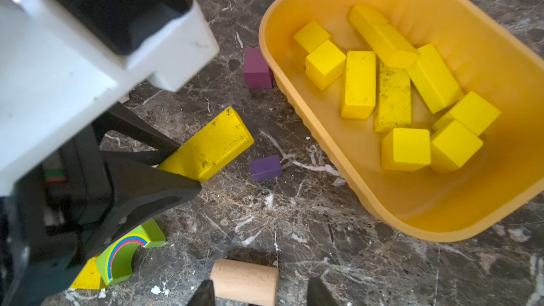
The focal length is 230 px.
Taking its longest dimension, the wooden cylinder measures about 61 mm.
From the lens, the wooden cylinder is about 197 mm away.
